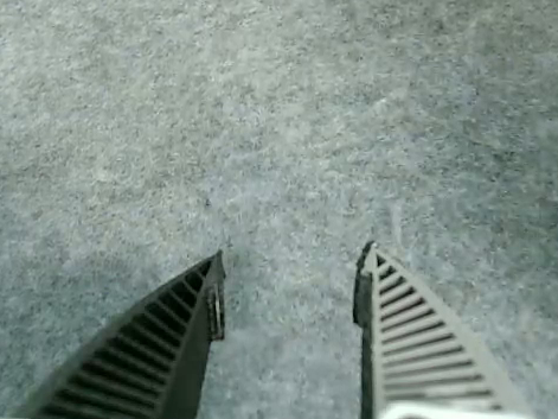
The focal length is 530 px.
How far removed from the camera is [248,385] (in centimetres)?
16.3

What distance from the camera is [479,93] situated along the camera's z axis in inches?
7.93

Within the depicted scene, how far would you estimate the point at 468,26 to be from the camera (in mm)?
216

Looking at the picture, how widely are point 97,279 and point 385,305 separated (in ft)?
0.373

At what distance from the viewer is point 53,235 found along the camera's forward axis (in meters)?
0.192

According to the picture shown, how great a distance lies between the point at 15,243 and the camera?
19.3 centimetres

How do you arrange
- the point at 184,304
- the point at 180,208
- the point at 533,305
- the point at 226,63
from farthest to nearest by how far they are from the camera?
1. the point at 226,63
2. the point at 180,208
3. the point at 533,305
4. the point at 184,304

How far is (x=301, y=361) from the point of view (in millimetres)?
165

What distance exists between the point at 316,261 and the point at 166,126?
0.082 m

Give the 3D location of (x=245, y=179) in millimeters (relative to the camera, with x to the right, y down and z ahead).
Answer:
(-12, -11, 195)

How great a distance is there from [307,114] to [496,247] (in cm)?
8.1

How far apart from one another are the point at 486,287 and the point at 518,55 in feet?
0.311

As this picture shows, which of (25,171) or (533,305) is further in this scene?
(25,171)

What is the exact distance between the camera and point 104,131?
0.694 feet

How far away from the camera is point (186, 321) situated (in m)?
0.114

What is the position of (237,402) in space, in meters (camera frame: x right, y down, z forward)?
(-0.012, 0.057, 0.161)

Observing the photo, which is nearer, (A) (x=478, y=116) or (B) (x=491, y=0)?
(A) (x=478, y=116)

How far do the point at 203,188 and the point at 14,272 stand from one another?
0.073 m

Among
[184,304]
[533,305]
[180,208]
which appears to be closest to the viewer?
[184,304]

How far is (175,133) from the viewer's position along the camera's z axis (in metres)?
0.207

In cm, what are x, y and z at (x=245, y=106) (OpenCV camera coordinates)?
(-1.3, -4.1, 20.9)

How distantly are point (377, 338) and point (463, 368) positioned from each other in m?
0.014

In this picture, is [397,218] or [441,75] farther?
[441,75]
